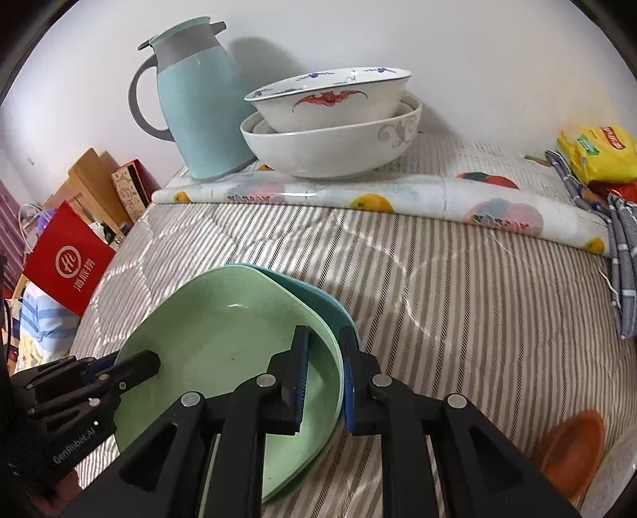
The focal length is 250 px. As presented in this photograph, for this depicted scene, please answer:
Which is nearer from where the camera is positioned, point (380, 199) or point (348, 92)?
point (348, 92)

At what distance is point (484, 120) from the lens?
24.8 centimetres

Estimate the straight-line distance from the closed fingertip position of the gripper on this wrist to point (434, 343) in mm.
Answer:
74

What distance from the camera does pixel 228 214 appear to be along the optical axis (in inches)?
10.11

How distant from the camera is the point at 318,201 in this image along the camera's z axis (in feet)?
0.728

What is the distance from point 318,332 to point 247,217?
0.575 feet

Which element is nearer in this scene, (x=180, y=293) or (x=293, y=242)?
(x=180, y=293)

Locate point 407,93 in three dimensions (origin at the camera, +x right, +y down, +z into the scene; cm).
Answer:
(11.8, -25.1, 26.4)

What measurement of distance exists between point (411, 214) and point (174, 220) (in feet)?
0.951

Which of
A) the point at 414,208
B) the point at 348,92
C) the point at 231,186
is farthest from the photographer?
the point at 231,186

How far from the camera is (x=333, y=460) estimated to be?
0.115m

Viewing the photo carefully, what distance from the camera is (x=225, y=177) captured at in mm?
300

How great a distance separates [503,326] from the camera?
138 mm

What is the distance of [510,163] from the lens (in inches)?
9.09

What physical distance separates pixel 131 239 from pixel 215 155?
7.19 inches

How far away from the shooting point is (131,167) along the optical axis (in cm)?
48.3

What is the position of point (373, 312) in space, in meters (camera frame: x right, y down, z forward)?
(0.034, 0.028, 0.165)

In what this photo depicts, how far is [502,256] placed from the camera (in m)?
0.167

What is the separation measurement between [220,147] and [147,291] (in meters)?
0.203

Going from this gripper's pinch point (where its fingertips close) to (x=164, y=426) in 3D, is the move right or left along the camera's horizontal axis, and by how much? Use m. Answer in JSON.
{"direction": "left", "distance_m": 0.048}

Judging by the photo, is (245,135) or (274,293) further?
(245,135)

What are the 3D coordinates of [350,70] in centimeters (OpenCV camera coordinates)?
(3.7, -27.5, 25.1)

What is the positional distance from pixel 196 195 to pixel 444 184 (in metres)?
0.281

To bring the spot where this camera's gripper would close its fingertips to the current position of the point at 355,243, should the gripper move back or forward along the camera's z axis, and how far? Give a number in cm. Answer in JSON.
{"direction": "forward", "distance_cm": 7.3}

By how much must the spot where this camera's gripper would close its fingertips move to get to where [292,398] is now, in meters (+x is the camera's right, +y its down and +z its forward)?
(-0.011, 0.005, -0.057)

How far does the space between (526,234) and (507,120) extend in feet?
0.692

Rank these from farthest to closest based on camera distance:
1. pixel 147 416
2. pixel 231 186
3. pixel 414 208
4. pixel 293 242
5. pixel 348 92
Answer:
pixel 231 186
pixel 293 242
pixel 414 208
pixel 348 92
pixel 147 416
